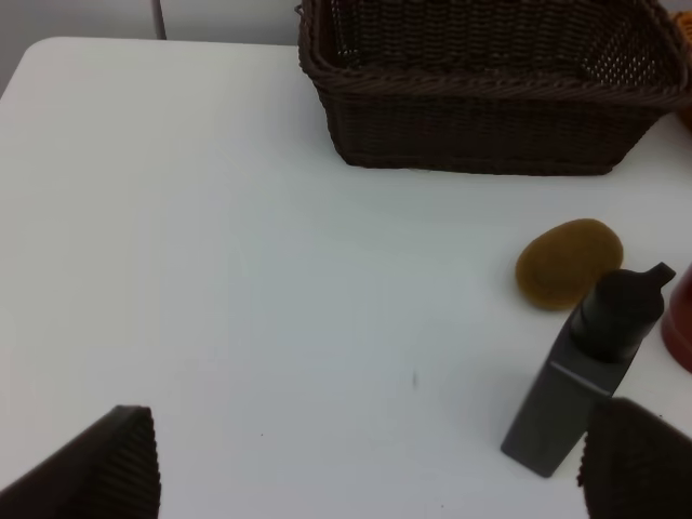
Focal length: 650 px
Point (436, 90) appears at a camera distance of 19.8 in.
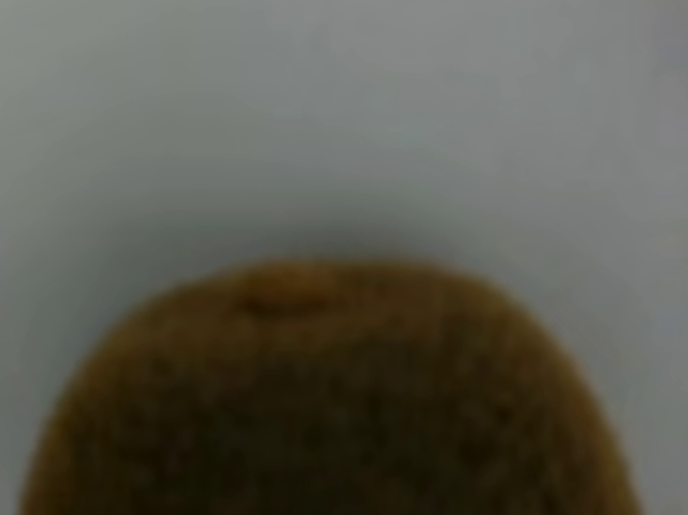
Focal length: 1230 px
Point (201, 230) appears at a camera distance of 4.7 in.
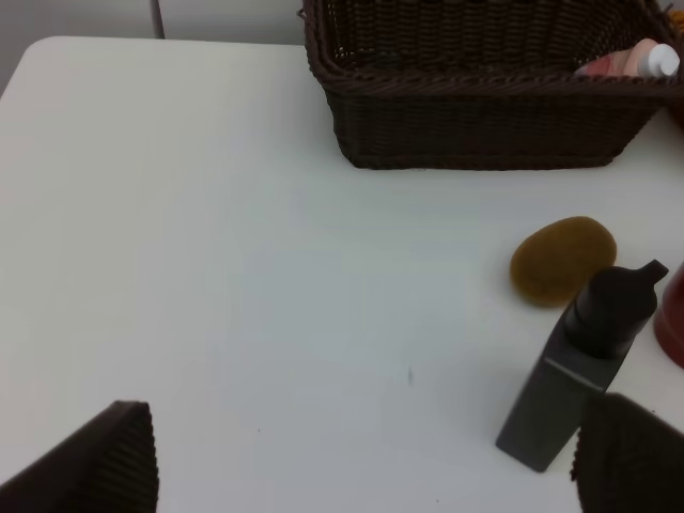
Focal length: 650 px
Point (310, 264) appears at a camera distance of 20.9 in.
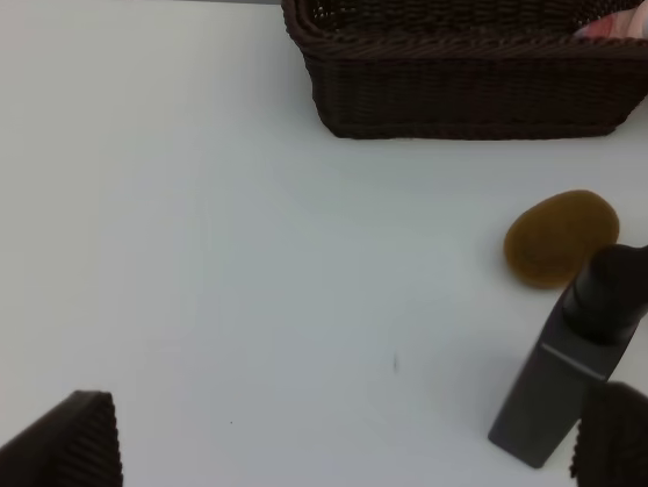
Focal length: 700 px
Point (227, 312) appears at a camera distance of 19.2 in.
